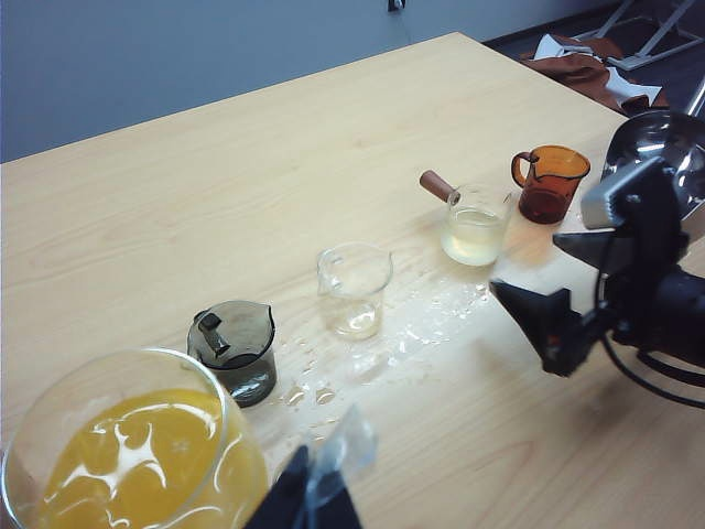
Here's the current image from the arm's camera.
camera to the spot at (518, 452) distance pls
Say it as you would aloud.
=> Fourteen inches.
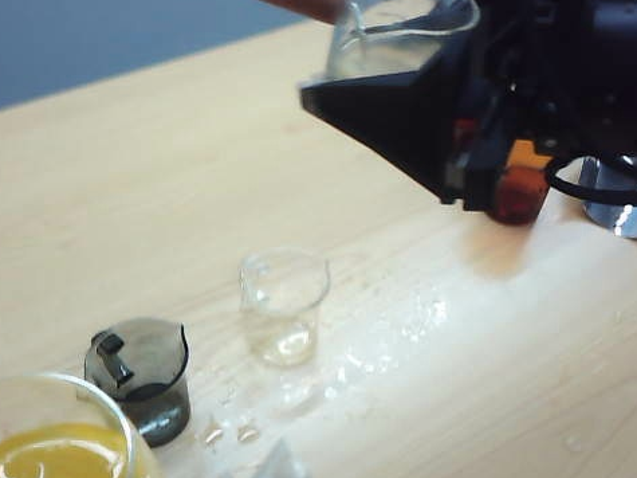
camera to the spot at (168, 173) distance pls
Say it as you would aloud.
=> Twenty-three inches.
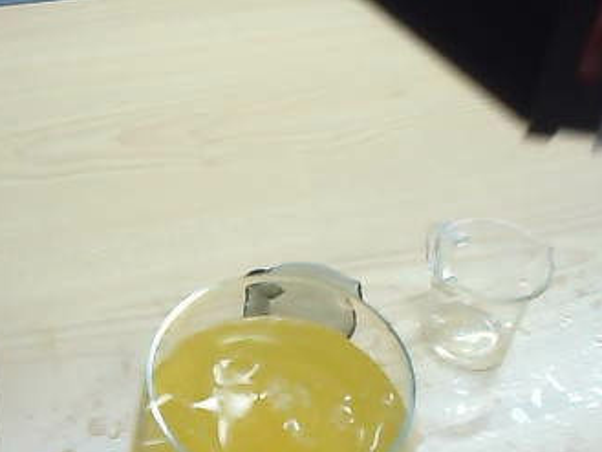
camera to the spot at (301, 97) distance pls
Say it as you would aloud.
=> Twenty-four inches.
